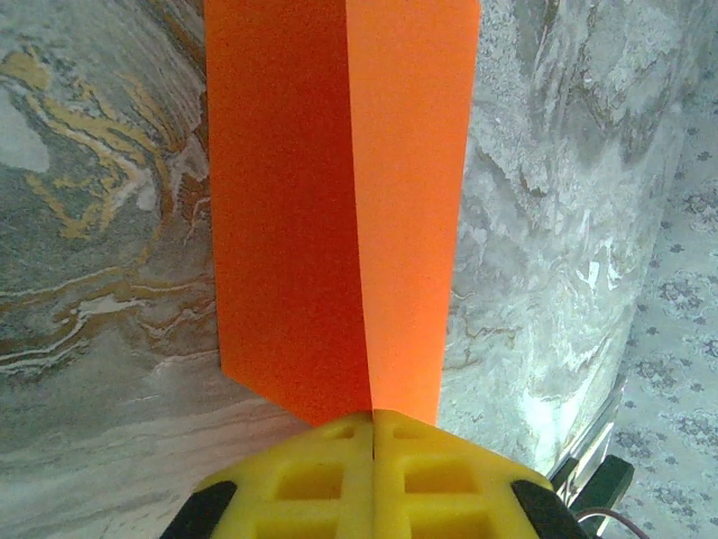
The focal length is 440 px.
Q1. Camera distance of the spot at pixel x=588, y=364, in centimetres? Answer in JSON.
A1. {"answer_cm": 41.3}

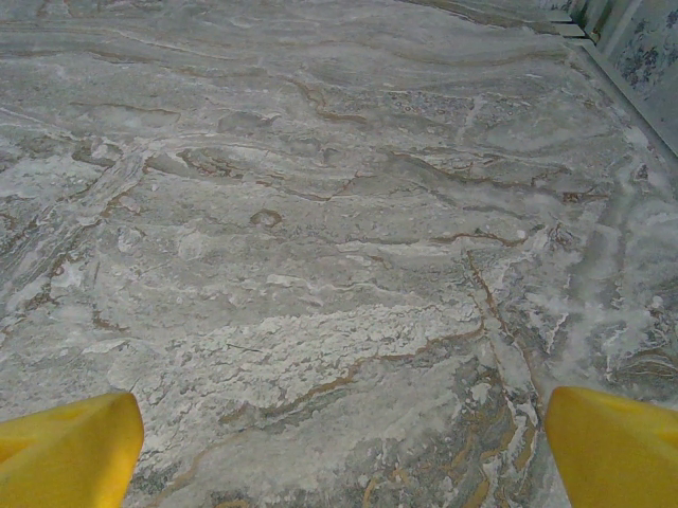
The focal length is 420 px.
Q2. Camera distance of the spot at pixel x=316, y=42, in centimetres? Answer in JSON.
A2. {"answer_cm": 30.6}

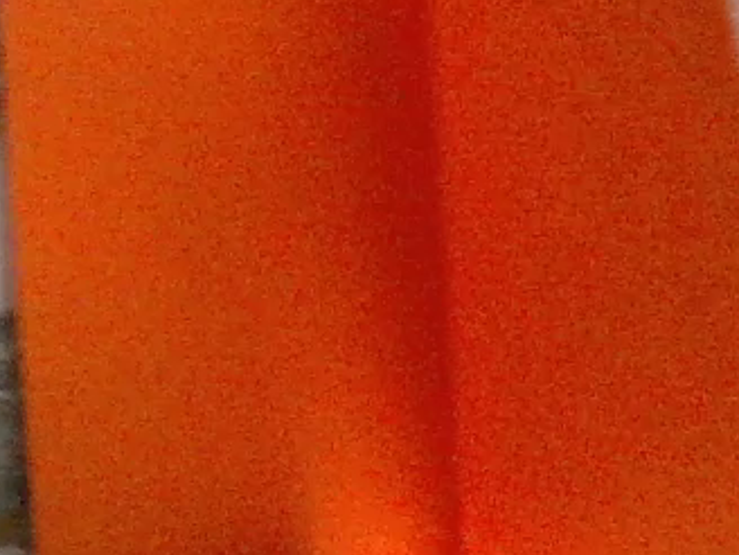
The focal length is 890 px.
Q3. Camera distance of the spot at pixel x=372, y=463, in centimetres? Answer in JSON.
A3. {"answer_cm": 8.8}

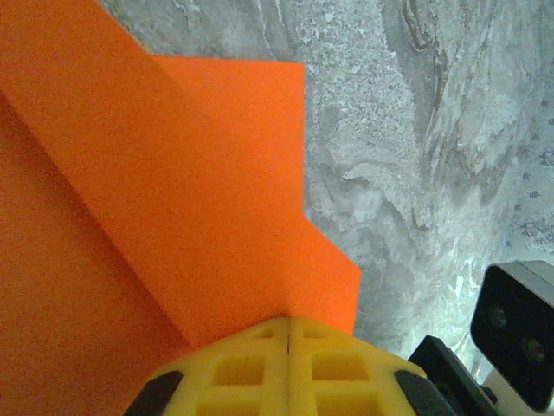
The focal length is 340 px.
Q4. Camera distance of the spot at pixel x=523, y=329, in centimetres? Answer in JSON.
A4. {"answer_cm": 12.4}

